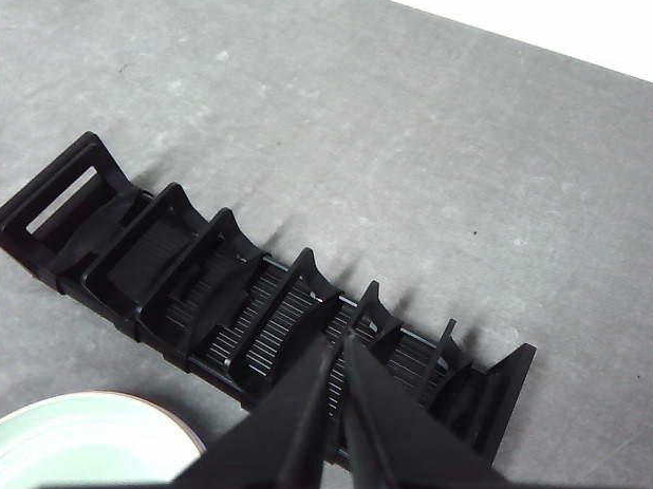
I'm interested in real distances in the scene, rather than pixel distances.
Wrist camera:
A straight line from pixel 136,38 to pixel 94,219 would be 0.303 m long.
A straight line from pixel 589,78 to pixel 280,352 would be 0.471 m long.
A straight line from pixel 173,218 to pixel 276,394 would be 0.343 m long.
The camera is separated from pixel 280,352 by 0.360 m.
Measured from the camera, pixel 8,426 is 0.340 m away.
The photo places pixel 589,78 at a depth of 0.544 m.
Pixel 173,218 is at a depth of 0.408 m.
